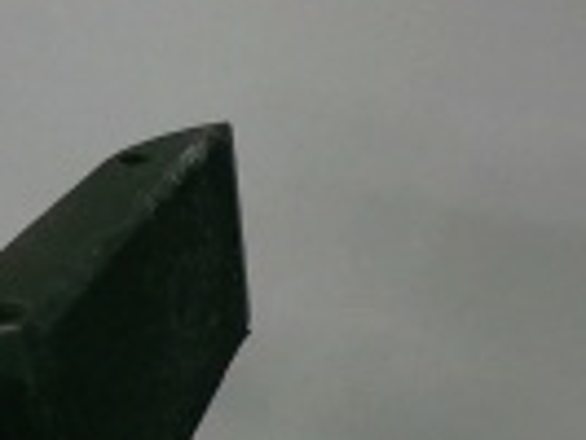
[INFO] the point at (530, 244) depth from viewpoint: 12.4 cm
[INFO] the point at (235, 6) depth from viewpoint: 14.9 cm
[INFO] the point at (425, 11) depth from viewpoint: 14.1 cm
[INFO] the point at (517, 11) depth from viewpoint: 13.7 cm
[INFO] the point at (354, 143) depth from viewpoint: 13.6 cm
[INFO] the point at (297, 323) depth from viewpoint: 12.8 cm
